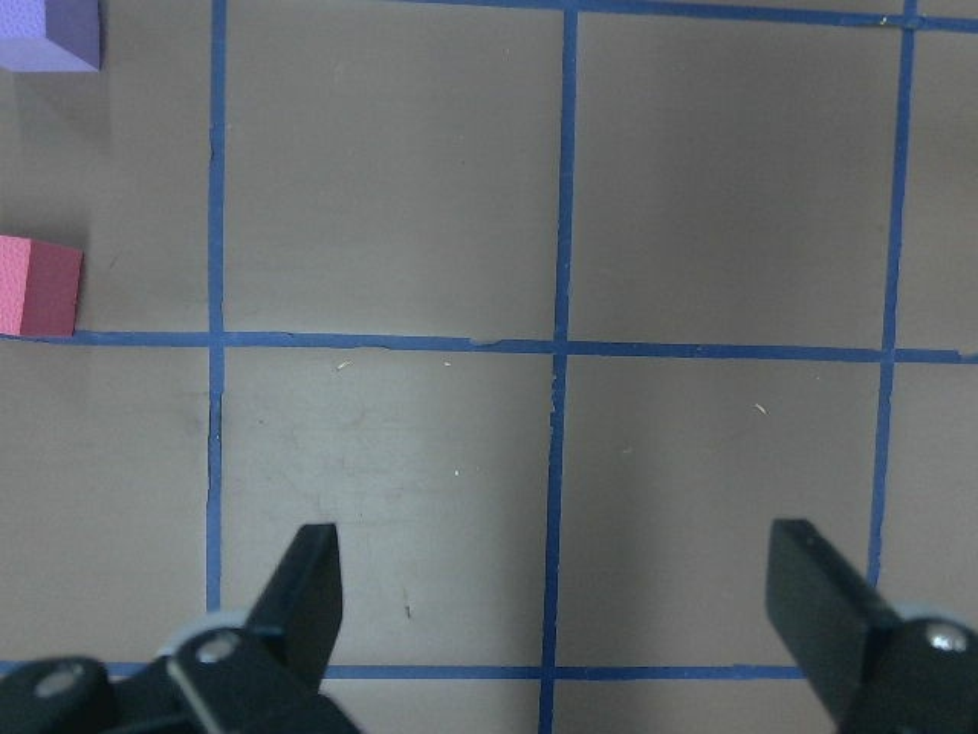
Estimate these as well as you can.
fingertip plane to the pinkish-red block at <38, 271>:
0.290 m
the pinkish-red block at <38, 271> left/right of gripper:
left
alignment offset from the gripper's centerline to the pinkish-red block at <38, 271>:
0.305 m to the left, 0.037 m up
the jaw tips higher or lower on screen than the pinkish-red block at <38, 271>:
lower
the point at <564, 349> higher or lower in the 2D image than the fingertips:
higher
